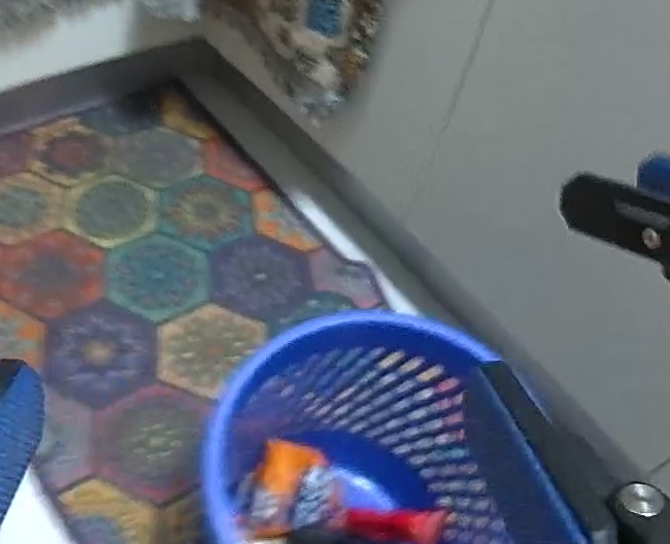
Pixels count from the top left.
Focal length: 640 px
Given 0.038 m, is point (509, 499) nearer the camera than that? no
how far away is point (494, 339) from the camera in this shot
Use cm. 73.6
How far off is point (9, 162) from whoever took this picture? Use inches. 32.5
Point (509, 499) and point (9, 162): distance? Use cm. 90.4
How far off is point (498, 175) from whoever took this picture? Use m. 0.633
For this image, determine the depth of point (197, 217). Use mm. 848
